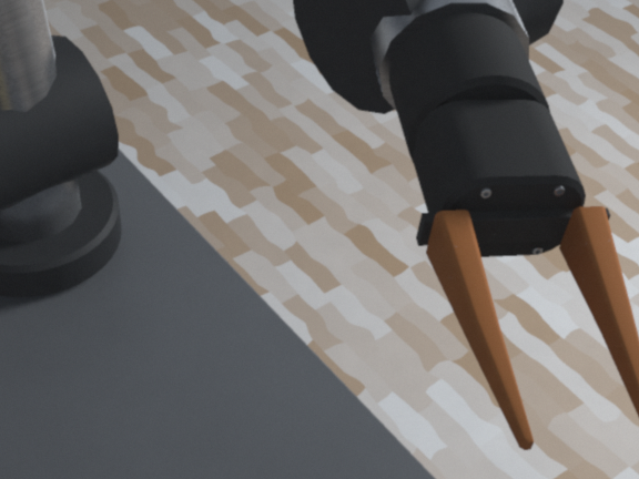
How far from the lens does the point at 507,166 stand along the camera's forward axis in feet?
1.49

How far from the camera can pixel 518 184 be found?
451 millimetres

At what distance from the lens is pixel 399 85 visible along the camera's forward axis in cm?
51.9

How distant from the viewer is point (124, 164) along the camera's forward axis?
3.088 feet

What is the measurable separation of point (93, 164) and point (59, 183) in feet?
0.10

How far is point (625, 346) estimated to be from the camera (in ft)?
1.36

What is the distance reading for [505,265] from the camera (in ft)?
6.58

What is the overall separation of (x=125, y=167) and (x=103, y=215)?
0.10m

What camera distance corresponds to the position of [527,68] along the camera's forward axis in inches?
19.79

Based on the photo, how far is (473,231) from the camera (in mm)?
444

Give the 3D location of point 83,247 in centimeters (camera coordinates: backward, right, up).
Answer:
(-81.7, -18.1, -0.6)

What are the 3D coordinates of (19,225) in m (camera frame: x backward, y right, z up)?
(-0.805, -0.226, 0.010)

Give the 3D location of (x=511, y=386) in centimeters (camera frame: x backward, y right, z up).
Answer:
(-39.8, 7.4, -5.6)

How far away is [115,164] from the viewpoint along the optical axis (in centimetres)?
94.1
